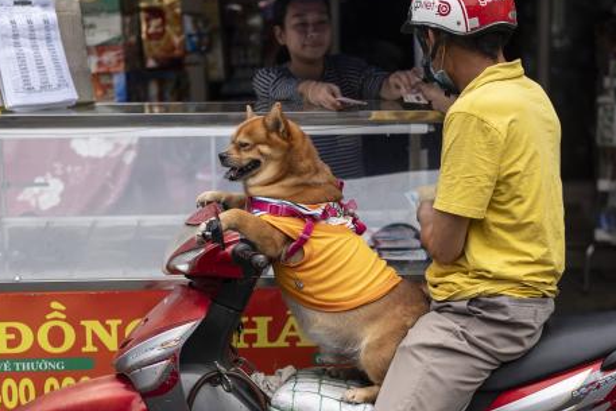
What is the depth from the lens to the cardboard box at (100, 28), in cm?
674.2
